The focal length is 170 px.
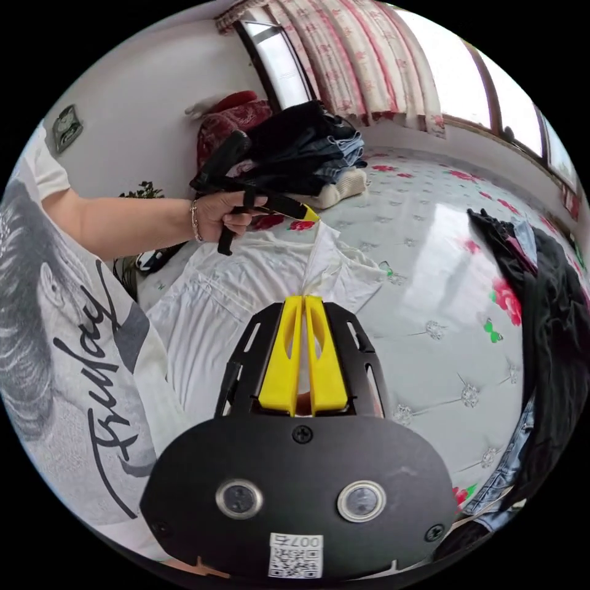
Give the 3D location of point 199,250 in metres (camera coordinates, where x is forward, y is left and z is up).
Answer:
(0.630, 0.396, 0.217)

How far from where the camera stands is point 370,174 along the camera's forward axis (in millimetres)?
791

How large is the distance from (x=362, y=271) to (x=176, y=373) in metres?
0.48

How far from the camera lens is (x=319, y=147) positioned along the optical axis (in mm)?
445

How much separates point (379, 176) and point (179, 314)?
114.0 centimetres

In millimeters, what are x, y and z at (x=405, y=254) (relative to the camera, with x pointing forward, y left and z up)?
(370, -274, 120)

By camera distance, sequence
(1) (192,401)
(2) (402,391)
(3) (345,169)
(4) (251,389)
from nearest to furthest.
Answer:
1. (4) (251,389)
2. (2) (402,391)
3. (1) (192,401)
4. (3) (345,169)

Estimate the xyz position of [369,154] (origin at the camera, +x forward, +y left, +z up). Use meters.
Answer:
(1.117, -0.651, 1.317)

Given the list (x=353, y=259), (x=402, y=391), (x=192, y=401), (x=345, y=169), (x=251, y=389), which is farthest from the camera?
(x=345, y=169)

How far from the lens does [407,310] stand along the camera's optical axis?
28.8cm

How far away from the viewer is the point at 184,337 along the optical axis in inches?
15.13

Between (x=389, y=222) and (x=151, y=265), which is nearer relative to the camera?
(x=389, y=222)

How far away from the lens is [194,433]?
4.2cm

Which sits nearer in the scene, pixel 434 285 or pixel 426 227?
pixel 434 285

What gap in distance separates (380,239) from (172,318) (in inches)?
25.22

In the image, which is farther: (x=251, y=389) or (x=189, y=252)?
(x=189, y=252)

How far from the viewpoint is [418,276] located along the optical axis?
1.066ft

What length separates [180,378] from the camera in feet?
1.02

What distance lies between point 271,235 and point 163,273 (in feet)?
1.80

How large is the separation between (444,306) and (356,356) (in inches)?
12.95

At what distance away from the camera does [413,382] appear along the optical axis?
21.5 cm

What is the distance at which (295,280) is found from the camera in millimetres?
403

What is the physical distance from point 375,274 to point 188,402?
477 mm
